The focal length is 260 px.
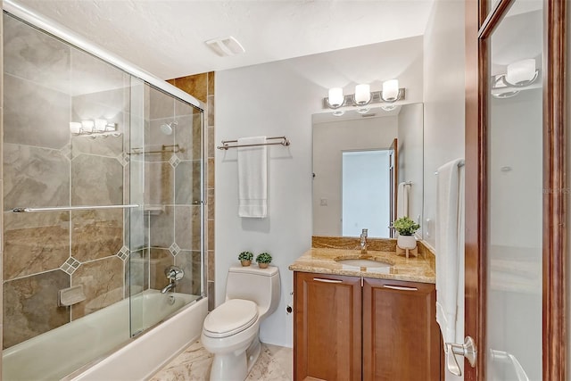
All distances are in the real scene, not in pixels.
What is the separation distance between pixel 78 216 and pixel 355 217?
2097mm

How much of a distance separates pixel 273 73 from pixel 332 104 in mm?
625

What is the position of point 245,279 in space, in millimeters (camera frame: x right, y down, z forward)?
(-335, 753, 2186)

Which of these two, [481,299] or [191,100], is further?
[191,100]

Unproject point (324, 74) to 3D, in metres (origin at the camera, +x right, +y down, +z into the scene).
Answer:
(0.32, -0.97, 2.16)

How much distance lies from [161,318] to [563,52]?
248 centimetres

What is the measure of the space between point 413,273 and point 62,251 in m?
2.33

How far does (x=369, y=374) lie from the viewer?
1496 mm

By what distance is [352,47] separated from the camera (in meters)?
2.08

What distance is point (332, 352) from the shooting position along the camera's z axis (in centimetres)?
157

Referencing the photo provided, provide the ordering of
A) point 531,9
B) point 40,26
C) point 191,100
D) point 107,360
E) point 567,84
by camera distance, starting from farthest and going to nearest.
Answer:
point 191,100, point 107,360, point 40,26, point 531,9, point 567,84

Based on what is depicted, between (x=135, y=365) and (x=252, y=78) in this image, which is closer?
(x=135, y=365)

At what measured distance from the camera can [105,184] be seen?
79.4 inches

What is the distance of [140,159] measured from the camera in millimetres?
2109

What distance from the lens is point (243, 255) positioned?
2.26 m

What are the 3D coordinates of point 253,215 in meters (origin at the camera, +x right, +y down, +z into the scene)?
(-0.27, 0.22, 2.23)

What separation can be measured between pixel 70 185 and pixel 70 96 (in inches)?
23.7

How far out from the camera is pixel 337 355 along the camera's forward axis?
1554 millimetres

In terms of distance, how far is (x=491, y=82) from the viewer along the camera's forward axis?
609 mm

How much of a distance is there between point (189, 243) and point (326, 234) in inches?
49.9

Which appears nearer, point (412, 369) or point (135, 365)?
point (412, 369)

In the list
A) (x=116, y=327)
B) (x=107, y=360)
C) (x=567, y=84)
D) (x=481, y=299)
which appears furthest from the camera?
(x=116, y=327)

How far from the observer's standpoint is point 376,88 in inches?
80.5
